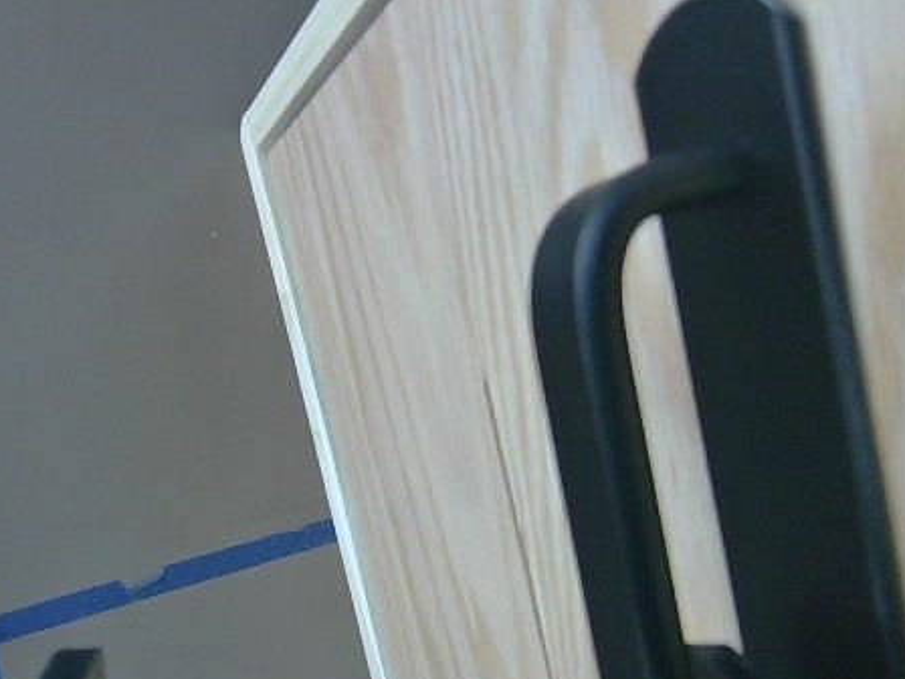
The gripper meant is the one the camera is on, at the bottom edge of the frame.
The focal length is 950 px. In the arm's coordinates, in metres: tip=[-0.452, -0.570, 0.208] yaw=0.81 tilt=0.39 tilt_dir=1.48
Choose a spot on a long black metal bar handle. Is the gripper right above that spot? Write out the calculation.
Long black metal bar handle: pixel (592, 405)
Where the gripper would land: (194, 570)
Error right in the picture ≈ 0.015 m
Error up in the picture ≈ 0.043 m
Picture right, in the arm's axes = (cos(yaw), sin(yaw)) = (cos(0.81), sin(0.81)) = (0.689, 0.724)
Picture up, in the arm's axes = (-sin(yaw), cos(yaw)) = (-0.724, 0.689)
Move = error right · picture right + error up · picture up = 0.015 · (0.689, 0.724) + 0.043 · (-0.724, 0.689) = (-0.021, 0.040) m
Target = tip + move = (-0.452, -0.570) + (-0.021, 0.040) = (-0.473, -0.530) m
Length of the move = √((-0.021)² + 0.040²) = 0.045 m
Lined up (within 0.02 m)? 0.045 ≥ 0.02, so no
